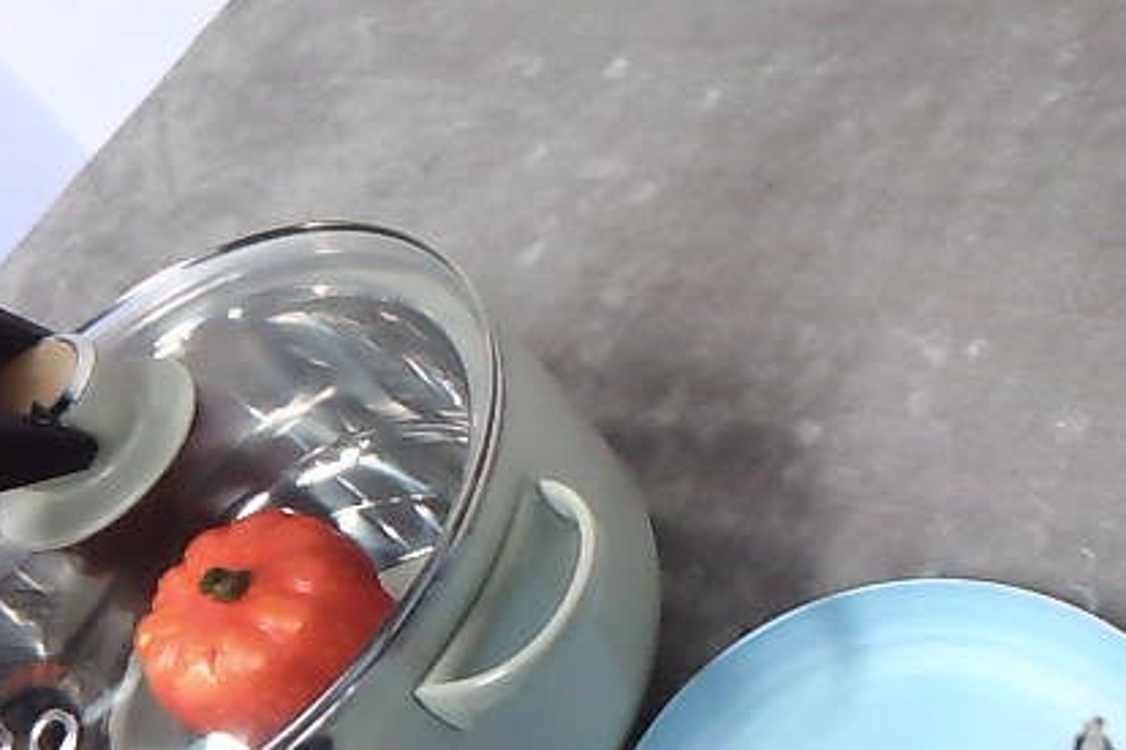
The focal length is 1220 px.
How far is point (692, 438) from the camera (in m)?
0.50
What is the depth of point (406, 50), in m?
0.79
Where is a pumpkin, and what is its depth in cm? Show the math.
Position in the image: (270, 601)
Endpoints: (166, 707), (339, 534)
Size in pixels = √((339 − 166)² + (707 − 534)²) = 245 px
True size ≈ 7.6 cm
Depth = focal length × true size ÷ size in pixels = 1220 × 7.6 ÷ 245 = 37.8 cm
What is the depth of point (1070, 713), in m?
0.37
